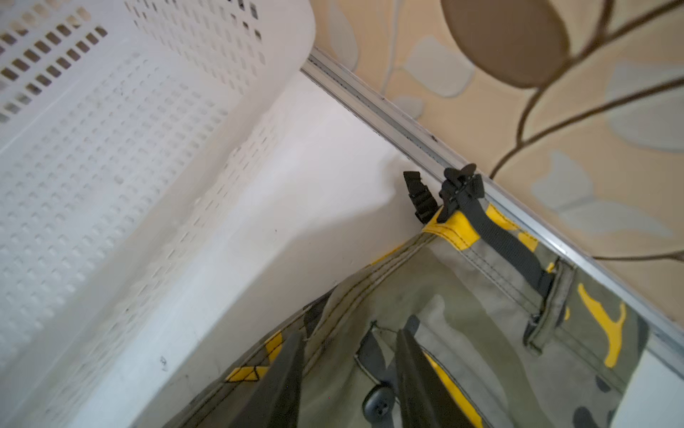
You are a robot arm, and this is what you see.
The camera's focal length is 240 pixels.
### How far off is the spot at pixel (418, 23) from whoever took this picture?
The estimated depth of the spot at pixel (418, 23) from the camera is 7.9 inches.

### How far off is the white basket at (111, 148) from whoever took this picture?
The estimated depth of the white basket at (111, 148) from the camera is 8.4 inches.

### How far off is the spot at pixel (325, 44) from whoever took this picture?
The estimated depth of the spot at pixel (325, 44) from the camera is 11.4 inches.

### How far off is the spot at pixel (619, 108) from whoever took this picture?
The estimated depth of the spot at pixel (619, 108) from the camera is 5.9 inches.

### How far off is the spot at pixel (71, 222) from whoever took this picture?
The estimated depth of the spot at pixel (71, 222) from the camera is 7.7 inches.

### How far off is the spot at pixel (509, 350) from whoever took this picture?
The estimated depth of the spot at pixel (509, 350) from the camera is 5.7 inches.

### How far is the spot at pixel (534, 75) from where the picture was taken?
The z-distance from the camera to the spot at pixel (534, 75) is 6.7 inches.

